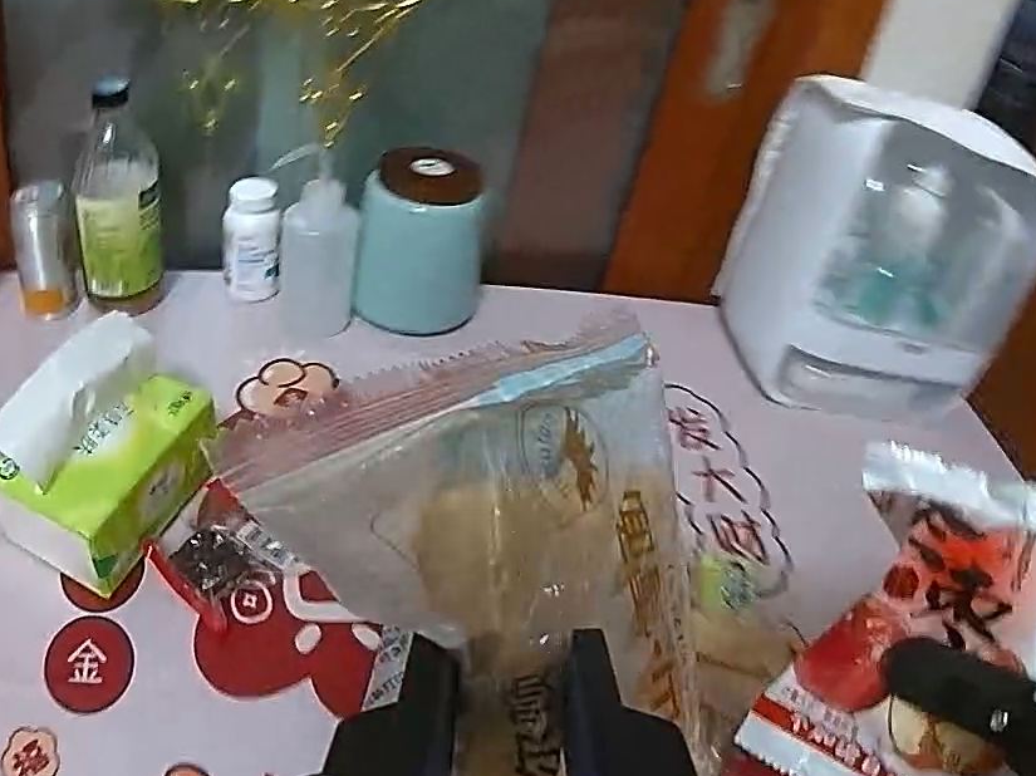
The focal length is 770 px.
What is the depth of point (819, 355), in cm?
62.8
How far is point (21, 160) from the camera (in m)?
0.57
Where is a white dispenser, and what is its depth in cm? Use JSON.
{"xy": [893, 239], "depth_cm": 59.0}
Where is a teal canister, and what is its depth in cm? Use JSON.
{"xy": [426, 199], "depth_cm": 57.5}
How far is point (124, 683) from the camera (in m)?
0.39
